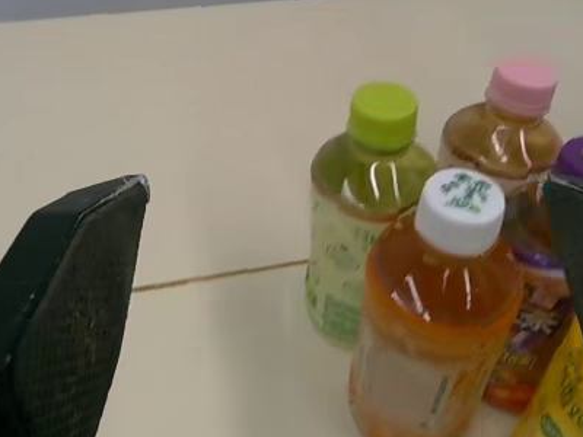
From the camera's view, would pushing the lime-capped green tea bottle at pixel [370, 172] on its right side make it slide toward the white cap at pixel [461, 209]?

no

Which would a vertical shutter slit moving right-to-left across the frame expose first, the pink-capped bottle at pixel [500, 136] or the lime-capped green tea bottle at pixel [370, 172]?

the pink-capped bottle

